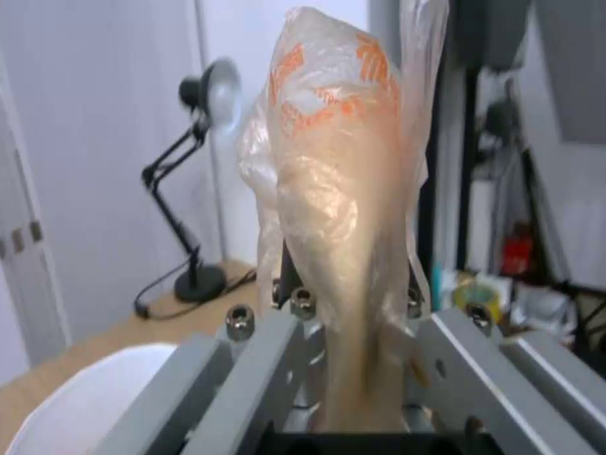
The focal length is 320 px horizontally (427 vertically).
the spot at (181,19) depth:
0.939 m
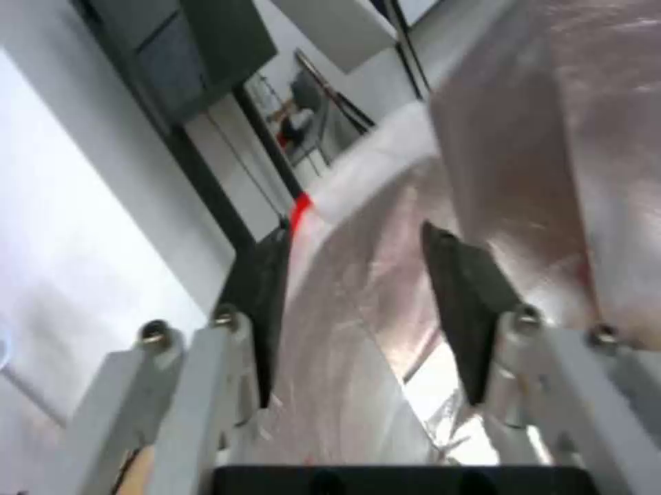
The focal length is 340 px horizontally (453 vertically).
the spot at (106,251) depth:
0.722 m
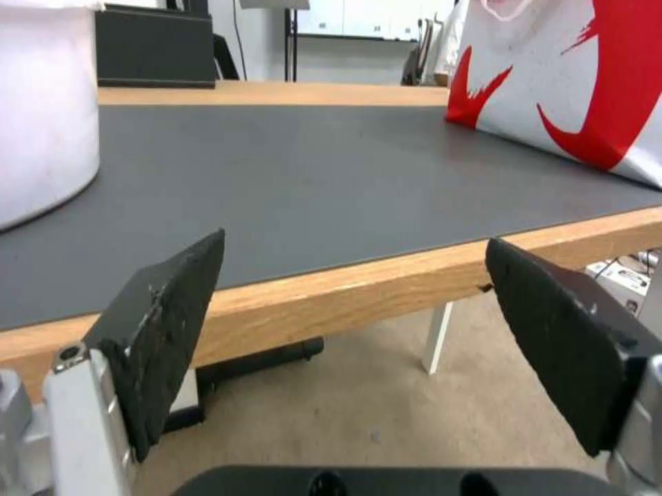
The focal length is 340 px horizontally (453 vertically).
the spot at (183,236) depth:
0.203 m
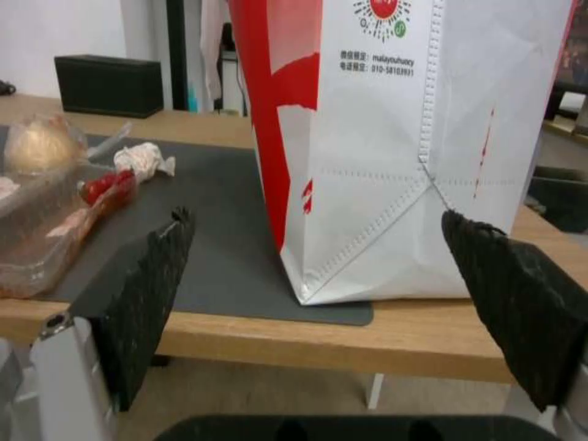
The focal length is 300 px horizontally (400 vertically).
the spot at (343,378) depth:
1.203 m
